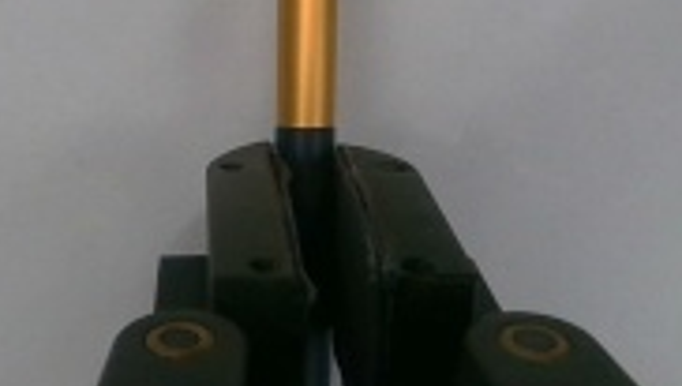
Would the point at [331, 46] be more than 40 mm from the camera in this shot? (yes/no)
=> yes
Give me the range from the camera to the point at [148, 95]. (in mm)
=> 117 mm
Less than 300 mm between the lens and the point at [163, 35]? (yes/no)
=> yes
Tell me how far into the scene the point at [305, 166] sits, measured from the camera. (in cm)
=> 9.2 cm
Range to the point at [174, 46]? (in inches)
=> 4.6 in
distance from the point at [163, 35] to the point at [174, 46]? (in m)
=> 0.002 m
